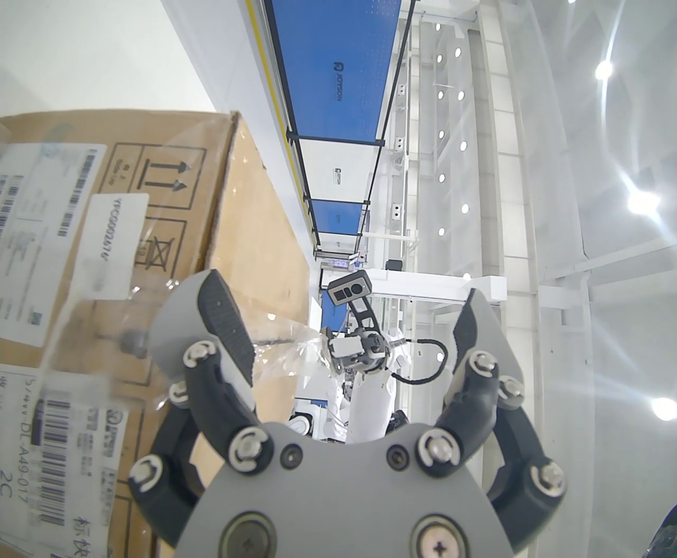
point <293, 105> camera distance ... 2.5 metres.
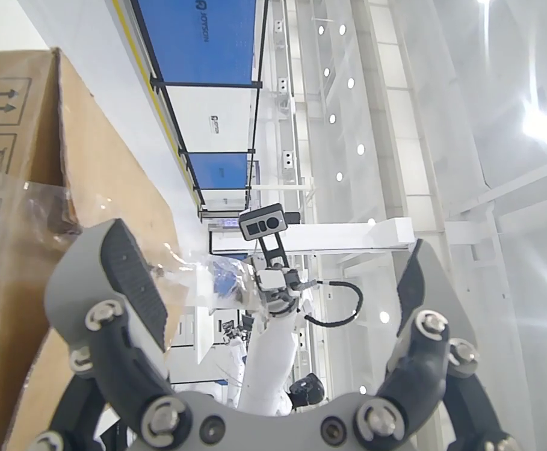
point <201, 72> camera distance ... 2.9 metres.
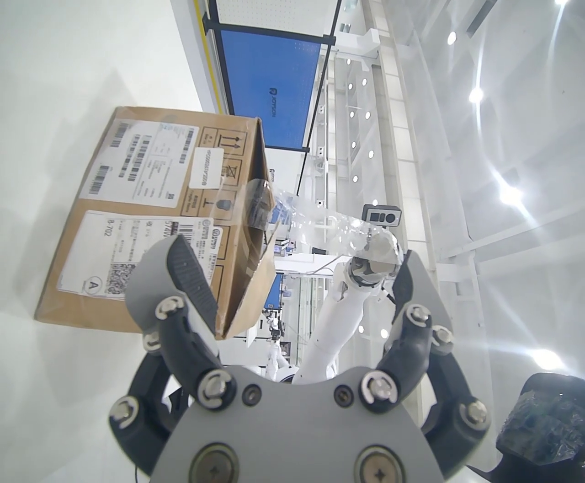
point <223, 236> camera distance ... 0.2 metres.
